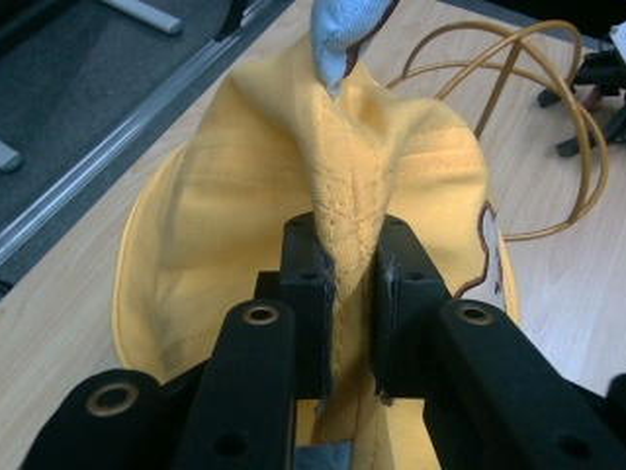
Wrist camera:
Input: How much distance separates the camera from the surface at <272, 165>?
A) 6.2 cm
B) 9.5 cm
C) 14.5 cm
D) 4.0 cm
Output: C
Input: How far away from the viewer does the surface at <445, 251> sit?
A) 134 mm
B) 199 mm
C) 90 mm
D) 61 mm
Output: A
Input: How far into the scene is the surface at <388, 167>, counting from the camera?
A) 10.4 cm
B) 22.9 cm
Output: A
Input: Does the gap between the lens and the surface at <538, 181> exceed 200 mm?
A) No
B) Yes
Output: B
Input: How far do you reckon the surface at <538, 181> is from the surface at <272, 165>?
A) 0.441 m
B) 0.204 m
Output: A
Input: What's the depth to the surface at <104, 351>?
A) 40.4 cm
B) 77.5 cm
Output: A
